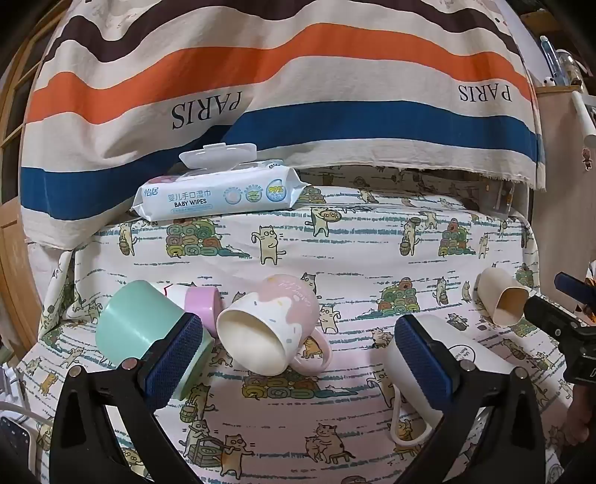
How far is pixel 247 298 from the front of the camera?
0.212 metres

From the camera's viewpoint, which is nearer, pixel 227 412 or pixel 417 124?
pixel 227 412

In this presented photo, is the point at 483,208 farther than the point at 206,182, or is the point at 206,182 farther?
the point at 483,208

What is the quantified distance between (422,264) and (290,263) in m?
0.206

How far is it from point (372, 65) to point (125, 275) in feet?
1.628

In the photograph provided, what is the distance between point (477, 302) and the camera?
32.3 centimetres

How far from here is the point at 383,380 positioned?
199mm

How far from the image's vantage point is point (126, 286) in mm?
159

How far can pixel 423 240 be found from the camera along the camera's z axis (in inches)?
12.08

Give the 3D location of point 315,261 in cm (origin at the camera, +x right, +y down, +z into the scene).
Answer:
(2.5, 1.6, 29.8)

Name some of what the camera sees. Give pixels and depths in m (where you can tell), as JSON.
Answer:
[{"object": "striped sheet", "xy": [298, 75], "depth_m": 0.260}, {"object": "cat-print cloth", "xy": [298, 238], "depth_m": 0.285}, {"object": "purple cup", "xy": [201, 302], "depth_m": 0.243}, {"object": "green cup", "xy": [130, 319], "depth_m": 0.146}, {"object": "white mug", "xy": [480, 357]}, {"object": "pink mug", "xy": [268, 319], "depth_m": 0.188}]

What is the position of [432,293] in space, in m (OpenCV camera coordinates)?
(0.232, 0.077, 0.338)

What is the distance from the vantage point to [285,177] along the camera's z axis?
25.9cm

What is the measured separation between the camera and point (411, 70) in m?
0.252

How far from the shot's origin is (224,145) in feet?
0.830

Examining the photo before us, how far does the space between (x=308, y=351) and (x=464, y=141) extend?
1.455 ft

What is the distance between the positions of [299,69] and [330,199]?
216 millimetres

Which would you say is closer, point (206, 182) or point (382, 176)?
point (206, 182)
